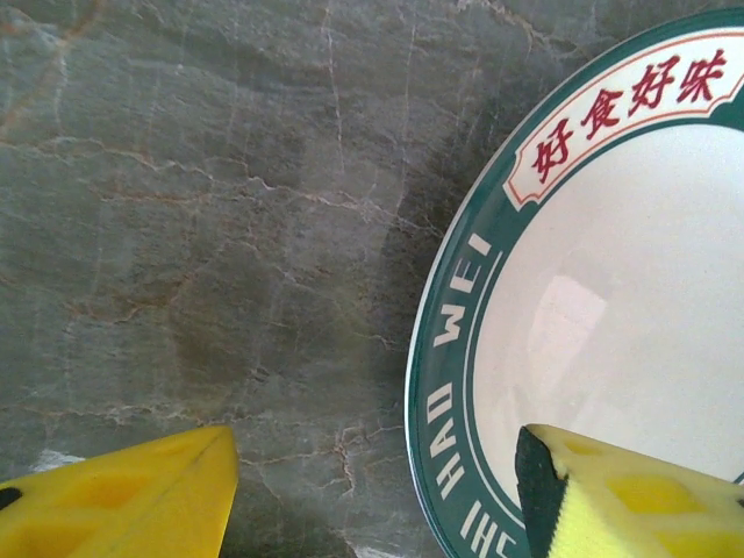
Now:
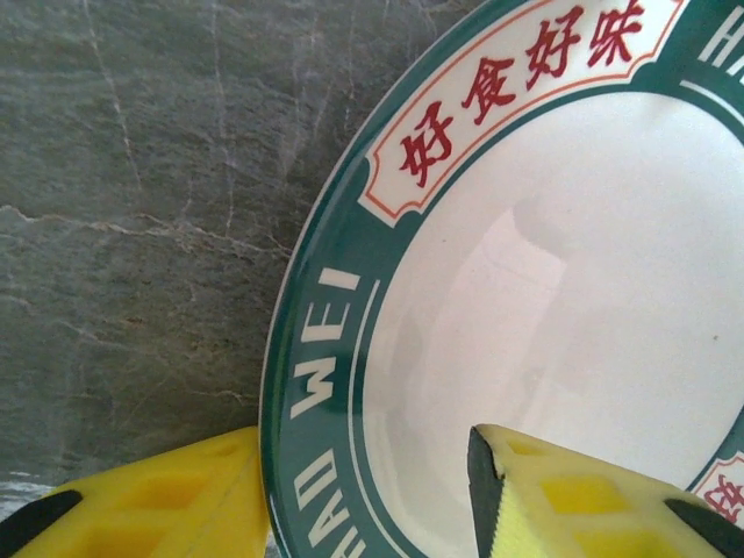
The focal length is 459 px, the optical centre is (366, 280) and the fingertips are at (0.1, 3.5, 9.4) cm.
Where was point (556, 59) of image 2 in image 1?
[653, 95]
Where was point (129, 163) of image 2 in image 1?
[339, 153]
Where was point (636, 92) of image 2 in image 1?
[713, 125]
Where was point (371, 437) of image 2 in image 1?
[477, 383]
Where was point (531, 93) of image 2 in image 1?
[631, 119]
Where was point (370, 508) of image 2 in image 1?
[470, 442]
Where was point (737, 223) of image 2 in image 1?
out of view
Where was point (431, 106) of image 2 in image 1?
[561, 121]
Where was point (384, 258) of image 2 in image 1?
[508, 235]
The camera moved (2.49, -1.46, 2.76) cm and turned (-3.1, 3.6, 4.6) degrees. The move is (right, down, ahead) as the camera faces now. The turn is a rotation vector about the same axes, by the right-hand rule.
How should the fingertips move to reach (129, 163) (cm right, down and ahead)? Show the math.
Match in image 1: (339, 153)
Lens distortion: small
Without the rotation = (339, 153) rotated by (3.1, -3.6, -4.6) degrees = (298, 129)
Parallax in x = 298 - 129 = 169 px
Pixels from centre = 298 - 366 = -68 px
Depth = (focal length * move right - pixels from centre * move ahead) / parallax = (459 * 2.49 - (-68) * 2.76) / 169 = (1142.91 - (-187.68)) / 169 = 1330.59 / 169 = 7.9 cm
Right of the camera = (x - centre x) * depth / focal length = (129 - 366) * 7.9 / 459 = -4.1 cm
Down from the camera = (y - centre y) * depth / focal length = (163 - 280) * 7.9 / 459 = -2.0 cm
Offset = (right, down, depth) - fingertips = (-4.1, -2.0, 7.9) - (0.1, 3.5, 9.4) = (-4.2, -5.5, -1.5) cm
Is that point where the fingertips would close? no
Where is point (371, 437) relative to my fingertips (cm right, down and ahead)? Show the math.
Match in image 1: (477, 383)
Lens distortion: small
Without the rotation = (477, 383) rotated by (3.1, -3.6, -4.6) degrees = (453, 348)
Parallax in y = 348 - 437 = -89 px
Pixels from centre = 348 - 280 = 68 px
Depth = (focal length * move down - pixels from centre * move ahead) / parallax = (459 * (-1.46) - 68 * 2.76) / (-89) = (-670.14 - 187.68) / (-89) = -857.82 / (-89) = 9.6 cm
Right of the camera = (x - centre x) * depth / focal length = (371 - 366) * 9.6 / 459 = 0.1 cm
Down from the camera = (y - centre y) * depth / focal length = (437 - 280) * 9.6 / 459 = 3.3 cm
Offset = (right, down, depth) - fingertips = (0.1, 3.3, 9.6) - (0.1, 3.5, 9.4) = (0.0, -0.2, 0.2) cm
Is that point where the fingertips would close? yes
